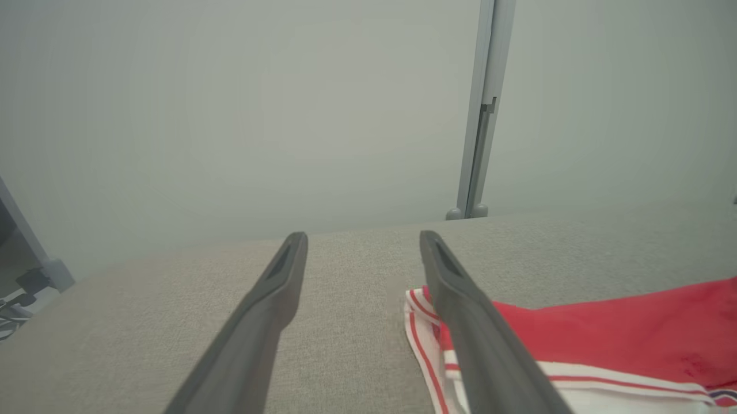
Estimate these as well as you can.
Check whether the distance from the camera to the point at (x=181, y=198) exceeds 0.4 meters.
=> yes
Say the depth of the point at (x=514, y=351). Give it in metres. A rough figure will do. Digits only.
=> 0.06
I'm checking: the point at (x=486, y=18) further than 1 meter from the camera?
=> no
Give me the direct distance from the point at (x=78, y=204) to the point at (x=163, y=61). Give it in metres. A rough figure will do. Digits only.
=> 0.36
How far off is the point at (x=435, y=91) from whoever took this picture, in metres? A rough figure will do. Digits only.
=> 0.60
